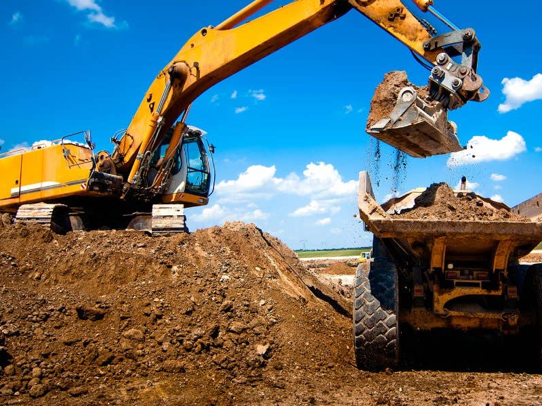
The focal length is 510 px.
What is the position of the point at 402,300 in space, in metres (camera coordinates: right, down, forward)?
(1.44, 1.06, 5.49)

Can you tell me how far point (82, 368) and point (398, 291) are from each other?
3.05 metres

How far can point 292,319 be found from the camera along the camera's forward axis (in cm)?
619

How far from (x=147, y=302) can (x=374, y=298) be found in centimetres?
277

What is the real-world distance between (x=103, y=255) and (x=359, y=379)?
441 cm

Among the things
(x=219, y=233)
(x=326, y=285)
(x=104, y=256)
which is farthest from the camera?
(x=326, y=285)

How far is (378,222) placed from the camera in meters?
4.45

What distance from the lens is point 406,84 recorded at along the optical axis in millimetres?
6009

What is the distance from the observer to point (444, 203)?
5123 millimetres

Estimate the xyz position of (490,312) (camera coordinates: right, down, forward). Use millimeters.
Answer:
(2186, 1095, 4920)

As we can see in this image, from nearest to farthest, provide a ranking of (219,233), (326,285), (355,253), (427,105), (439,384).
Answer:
(439,384) → (427,105) → (219,233) → (326,285) → (355,253)

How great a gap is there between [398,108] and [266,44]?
355 centimetres

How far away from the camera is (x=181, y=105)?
10384 mm

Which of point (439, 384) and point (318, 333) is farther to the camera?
point (318, 333)

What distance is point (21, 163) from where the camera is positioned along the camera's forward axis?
457 inches

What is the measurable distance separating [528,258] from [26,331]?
97.1 ft

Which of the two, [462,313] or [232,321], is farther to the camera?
[232,321]

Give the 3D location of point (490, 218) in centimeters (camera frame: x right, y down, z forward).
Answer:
(212, 15, 476)

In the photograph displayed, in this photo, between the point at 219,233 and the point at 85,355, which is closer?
the point at 85,355

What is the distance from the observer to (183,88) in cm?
1004

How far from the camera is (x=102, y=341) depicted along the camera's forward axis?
527 cm

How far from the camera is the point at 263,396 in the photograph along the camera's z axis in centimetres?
443

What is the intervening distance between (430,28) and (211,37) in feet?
14.9
